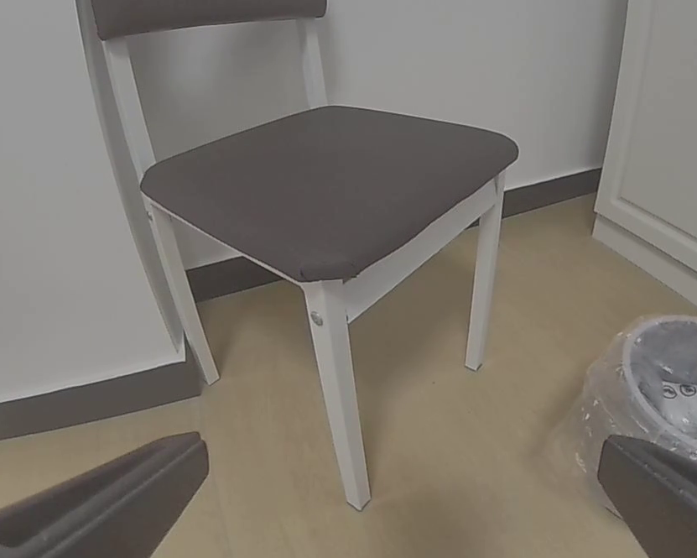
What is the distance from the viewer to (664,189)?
819 mm

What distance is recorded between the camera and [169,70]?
718 millimetres

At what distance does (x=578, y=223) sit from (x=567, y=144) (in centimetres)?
24.3

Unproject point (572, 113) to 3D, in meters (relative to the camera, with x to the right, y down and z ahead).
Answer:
(0.651, -0.477, 1.101)

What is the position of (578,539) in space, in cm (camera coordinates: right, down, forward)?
(30.5, 37.1, 50.5)

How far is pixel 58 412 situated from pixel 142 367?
190mm

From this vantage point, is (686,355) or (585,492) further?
(585,492)

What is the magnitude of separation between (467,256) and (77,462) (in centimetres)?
95.6

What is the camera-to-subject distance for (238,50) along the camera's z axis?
74.2 centimetres

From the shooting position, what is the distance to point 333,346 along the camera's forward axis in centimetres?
40.2

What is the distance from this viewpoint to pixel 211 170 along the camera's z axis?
499mm

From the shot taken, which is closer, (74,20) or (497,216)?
(74,20)

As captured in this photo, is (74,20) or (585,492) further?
(585,492)

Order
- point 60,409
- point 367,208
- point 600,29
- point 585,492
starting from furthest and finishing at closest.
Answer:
1. point 600,29
2. point 60,409
3. point 585,492
4. point 367,208

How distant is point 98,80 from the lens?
49.7cm

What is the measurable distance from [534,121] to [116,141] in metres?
1.017

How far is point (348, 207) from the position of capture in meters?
0.395

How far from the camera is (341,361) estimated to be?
16.47 inches

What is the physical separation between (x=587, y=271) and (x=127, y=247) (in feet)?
3.261

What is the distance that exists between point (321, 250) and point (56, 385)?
0.629 m

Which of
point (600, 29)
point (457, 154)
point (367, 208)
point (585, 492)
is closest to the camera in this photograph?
point (367, 208)

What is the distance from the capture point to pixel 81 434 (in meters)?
0.712

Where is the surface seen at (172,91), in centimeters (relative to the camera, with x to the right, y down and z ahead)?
(-33.7, -34.2, 74.1)
